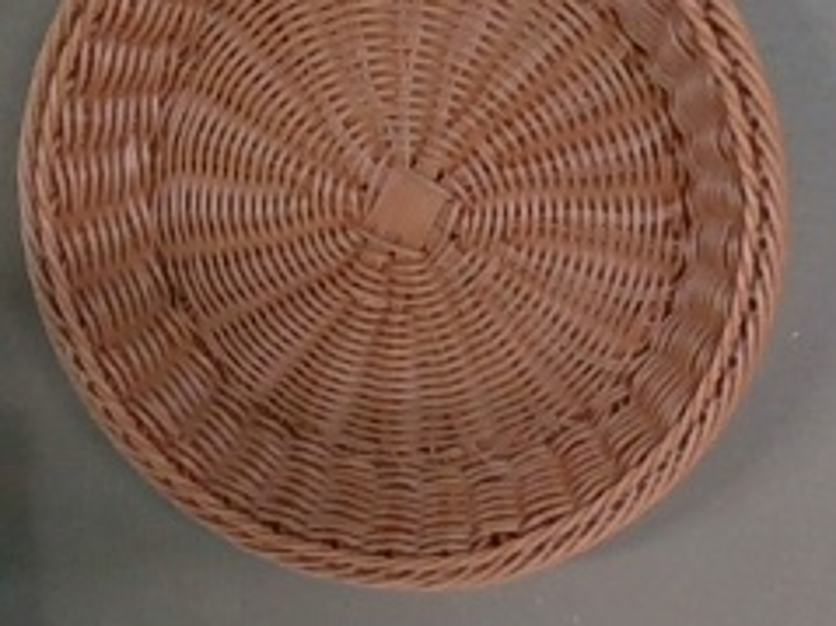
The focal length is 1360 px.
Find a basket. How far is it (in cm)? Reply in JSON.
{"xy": [404, 197], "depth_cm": 54.5}
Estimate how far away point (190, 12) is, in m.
0.526
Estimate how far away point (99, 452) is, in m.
0.610
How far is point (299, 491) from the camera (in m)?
0.570
